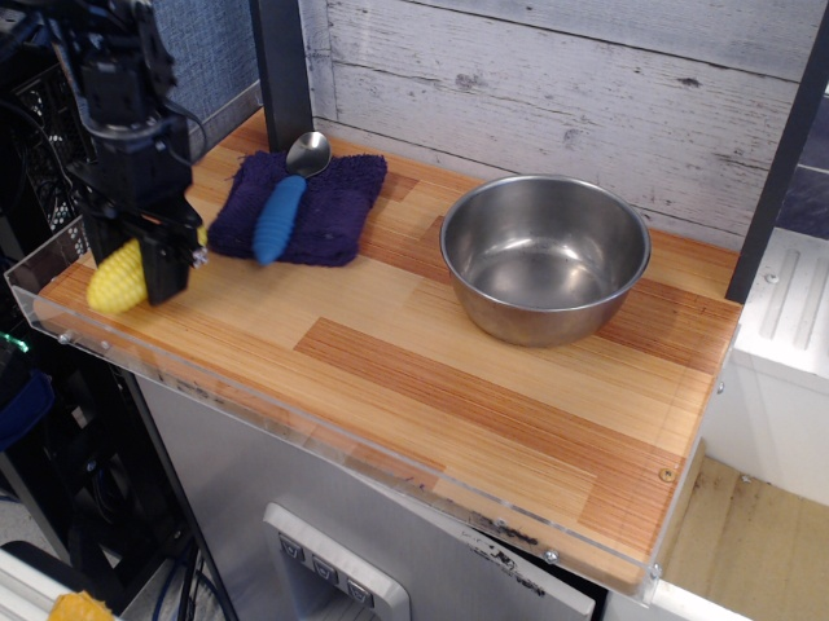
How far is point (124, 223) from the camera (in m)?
0.469
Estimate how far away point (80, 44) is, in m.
0.417
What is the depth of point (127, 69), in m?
0.404
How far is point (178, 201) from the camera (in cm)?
45.2
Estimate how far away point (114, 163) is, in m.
0.436
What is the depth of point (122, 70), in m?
0.405
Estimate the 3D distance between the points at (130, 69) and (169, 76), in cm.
3.6
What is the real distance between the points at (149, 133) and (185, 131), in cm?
3.3
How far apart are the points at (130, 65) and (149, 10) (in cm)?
2.9
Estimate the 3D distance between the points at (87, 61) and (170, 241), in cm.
10.4
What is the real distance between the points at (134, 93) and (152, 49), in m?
0.025
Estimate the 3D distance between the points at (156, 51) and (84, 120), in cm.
5.4
